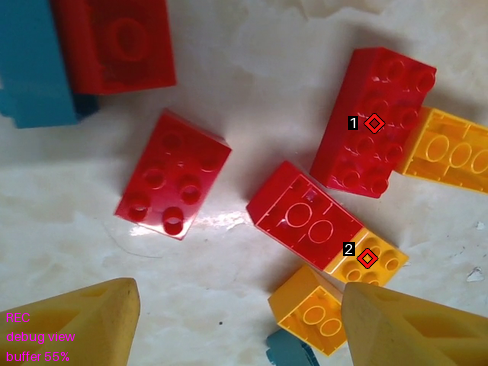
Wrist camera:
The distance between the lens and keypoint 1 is 133 mm.
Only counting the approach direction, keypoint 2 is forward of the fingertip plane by 55 mm.
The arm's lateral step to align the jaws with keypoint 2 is 66 mm to the right.
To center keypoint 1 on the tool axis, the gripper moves 59 mm to the right and 39 mm up.
